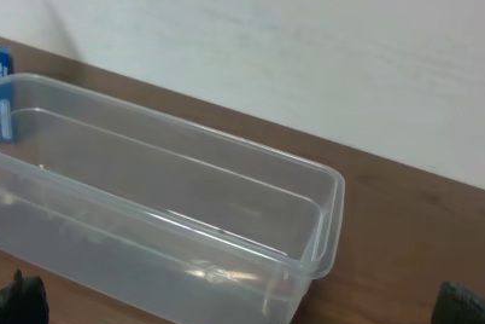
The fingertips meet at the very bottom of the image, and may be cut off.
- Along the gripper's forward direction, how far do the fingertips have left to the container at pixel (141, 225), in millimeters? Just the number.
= 133
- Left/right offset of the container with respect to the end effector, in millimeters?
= left by 61
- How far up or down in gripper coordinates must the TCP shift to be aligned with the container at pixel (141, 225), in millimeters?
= down by 62
